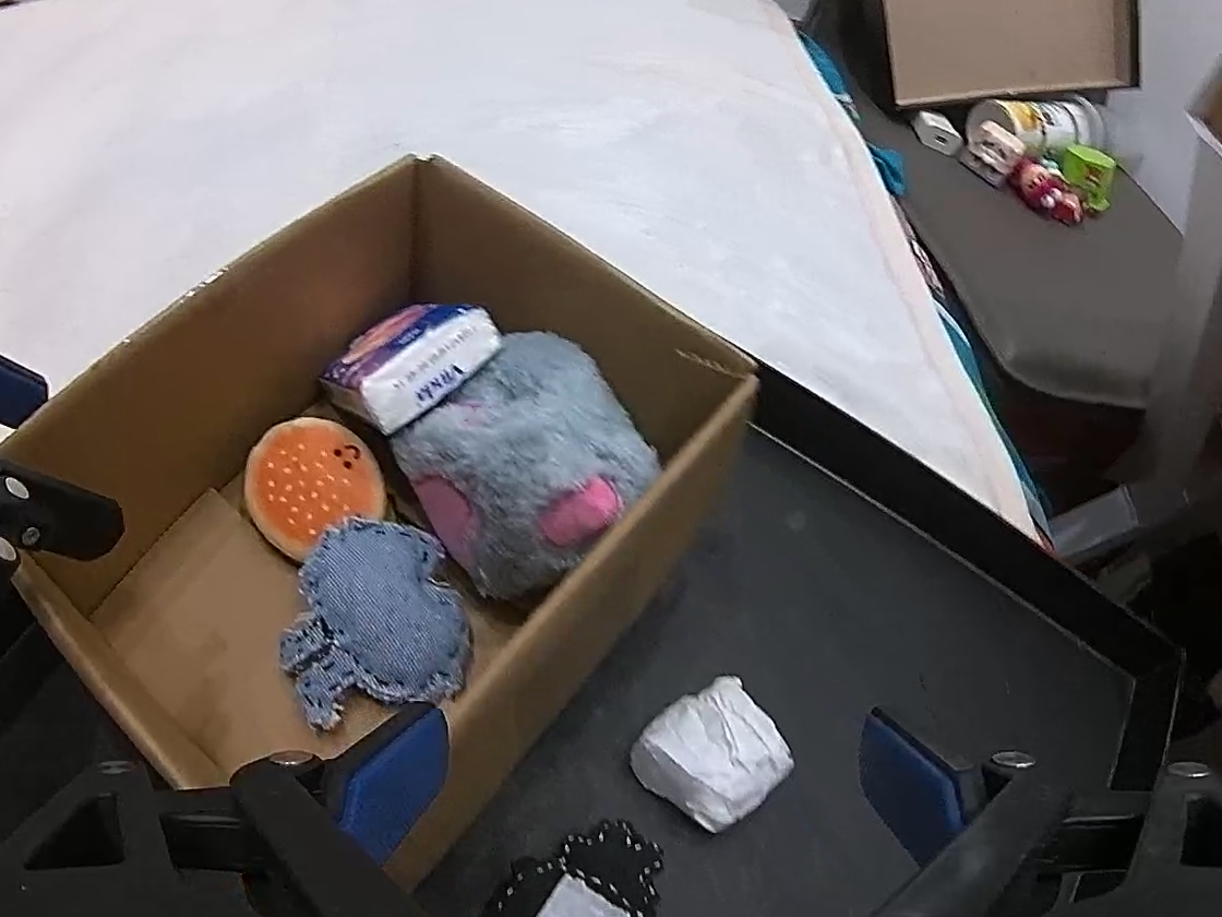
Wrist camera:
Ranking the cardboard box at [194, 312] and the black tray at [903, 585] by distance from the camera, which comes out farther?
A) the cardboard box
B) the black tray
B) the black tray
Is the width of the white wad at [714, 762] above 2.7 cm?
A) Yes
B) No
A) Yes
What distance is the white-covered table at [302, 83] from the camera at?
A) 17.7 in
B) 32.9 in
A) 17.7 in
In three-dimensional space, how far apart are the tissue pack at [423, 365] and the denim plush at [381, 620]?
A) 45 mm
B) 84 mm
B) 84 mm
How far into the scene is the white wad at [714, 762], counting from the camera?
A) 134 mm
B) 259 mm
B) 259 mm
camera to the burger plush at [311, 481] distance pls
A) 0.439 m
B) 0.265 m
B) 0.265 m
